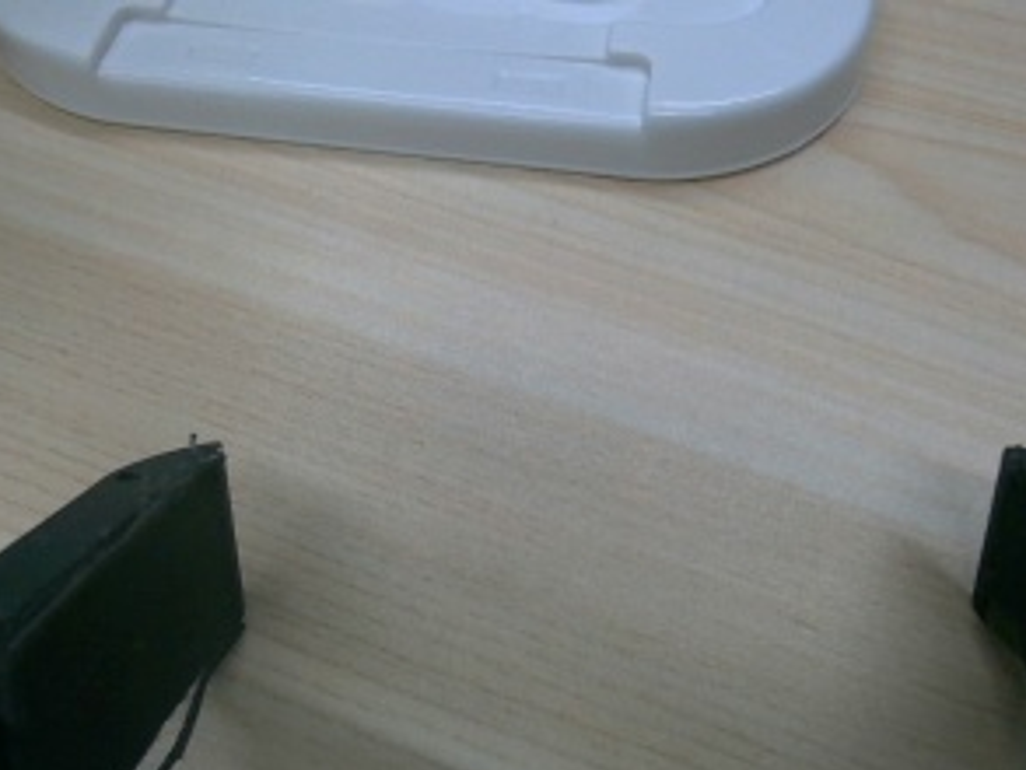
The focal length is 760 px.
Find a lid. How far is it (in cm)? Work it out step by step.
Pixel: (498, 68)
Endpoints: (29, 89), (856, 89)
Size in pixels = 856 − 29 = 827 px
Actual size ≈ 14.7 cm
Depth = focal length × actual size / size in pixels = 760 × 14.7 / 827 = 13.5 cm
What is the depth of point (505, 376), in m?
0.113
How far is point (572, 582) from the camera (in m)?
0.099
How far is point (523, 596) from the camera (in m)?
0.098
